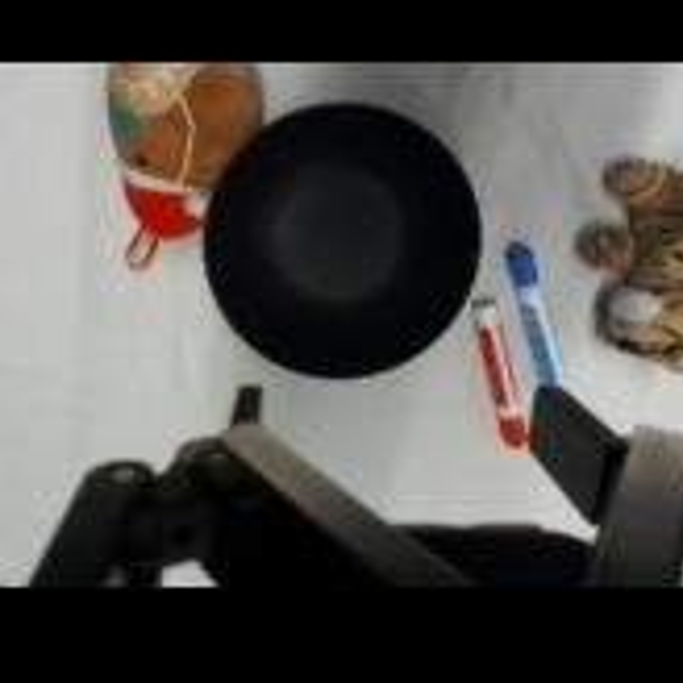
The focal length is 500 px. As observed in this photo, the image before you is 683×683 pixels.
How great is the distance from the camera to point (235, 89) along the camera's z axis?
0.285 metres

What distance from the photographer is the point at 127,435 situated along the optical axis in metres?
0.418

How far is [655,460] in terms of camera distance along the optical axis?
104mm

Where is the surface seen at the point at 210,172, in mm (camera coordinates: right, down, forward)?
(-83, -106, 308)

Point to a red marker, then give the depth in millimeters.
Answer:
(497, 372), 399 millimeters

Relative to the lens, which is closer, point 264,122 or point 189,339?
point 264,122

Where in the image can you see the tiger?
(672,260)

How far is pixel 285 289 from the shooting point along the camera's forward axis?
37.9 cm

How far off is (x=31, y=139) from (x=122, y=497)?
0.362m

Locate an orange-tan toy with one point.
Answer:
(172, 127)

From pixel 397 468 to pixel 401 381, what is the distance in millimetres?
79

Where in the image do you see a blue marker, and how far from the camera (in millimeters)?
[535,310], 385 millimeters

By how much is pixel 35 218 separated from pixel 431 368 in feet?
1.079

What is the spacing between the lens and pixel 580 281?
39.6 cm

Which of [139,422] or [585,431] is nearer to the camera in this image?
[585,431]

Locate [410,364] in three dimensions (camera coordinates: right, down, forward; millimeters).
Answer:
(54, 18, 410)

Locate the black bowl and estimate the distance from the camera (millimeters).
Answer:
[343,239], 376 millimeters

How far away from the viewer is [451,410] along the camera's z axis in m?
0.423

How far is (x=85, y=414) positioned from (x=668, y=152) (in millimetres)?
489

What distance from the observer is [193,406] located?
413mm

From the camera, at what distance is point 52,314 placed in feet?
1.264

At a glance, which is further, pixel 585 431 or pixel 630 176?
pixel 630 176
